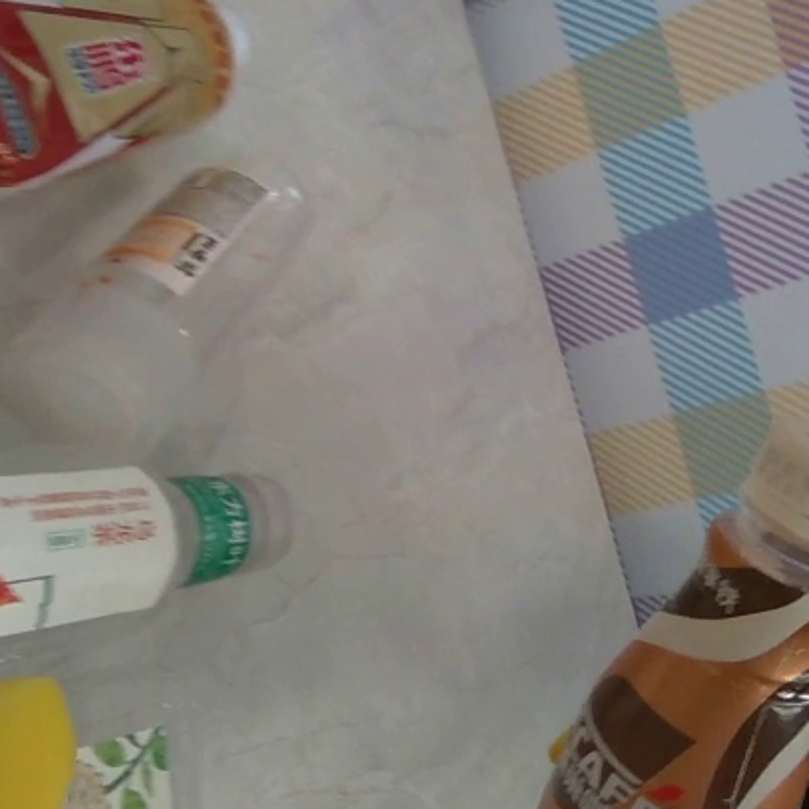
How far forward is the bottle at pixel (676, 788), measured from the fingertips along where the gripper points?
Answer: around 6.1 centimetres
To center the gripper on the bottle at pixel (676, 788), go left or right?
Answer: right
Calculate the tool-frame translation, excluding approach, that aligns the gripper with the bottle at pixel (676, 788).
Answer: right: 5.2 centimetres, down: 8.8 centimetres
